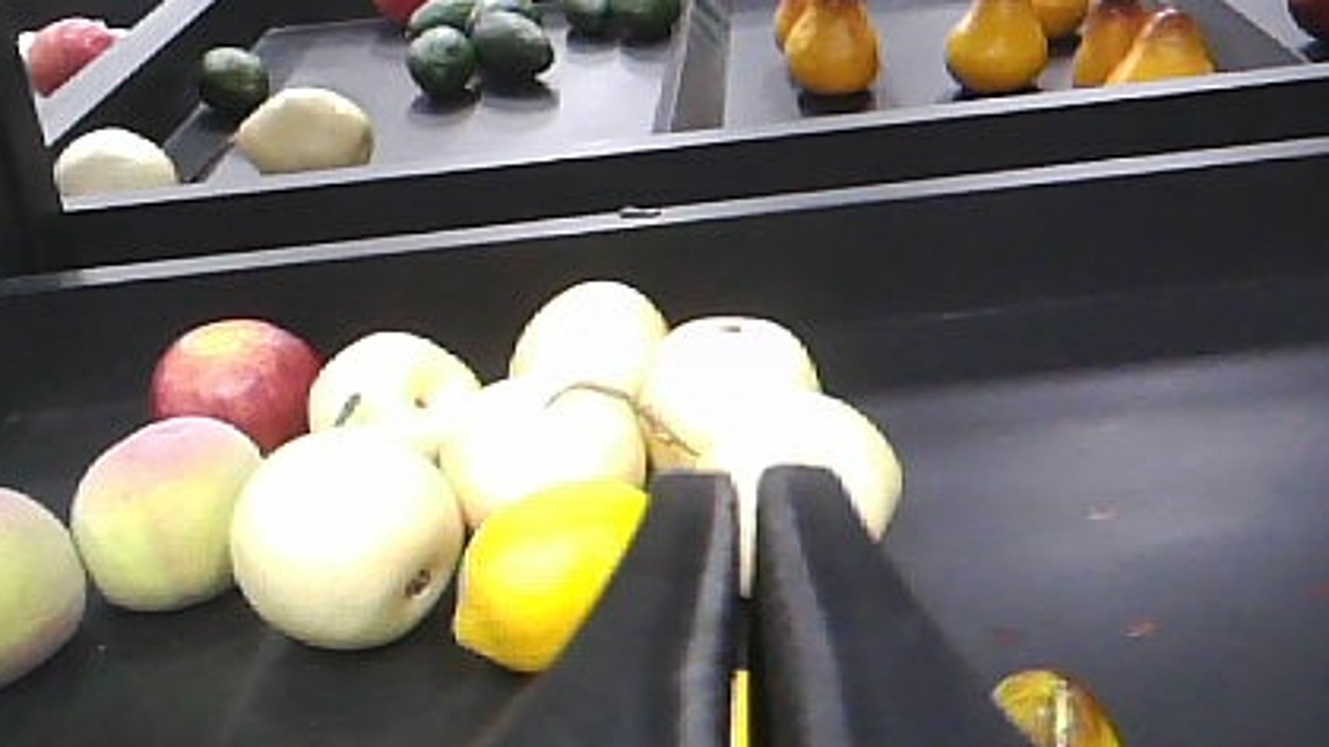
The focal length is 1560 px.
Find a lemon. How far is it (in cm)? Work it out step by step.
Location: (539, 558)
Endpoints: (488, 655), (582, 483)
Apparent span = √((582 - 488)² + (655 - 483)²) = 196 px
True span ≈ 6.9 cm
Distance = focal length · true span / apparent span = 1560 · 6.9 / 196 = 54.9 cm
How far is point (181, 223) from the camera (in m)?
0.91
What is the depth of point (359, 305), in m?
0.82
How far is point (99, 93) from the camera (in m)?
1.15
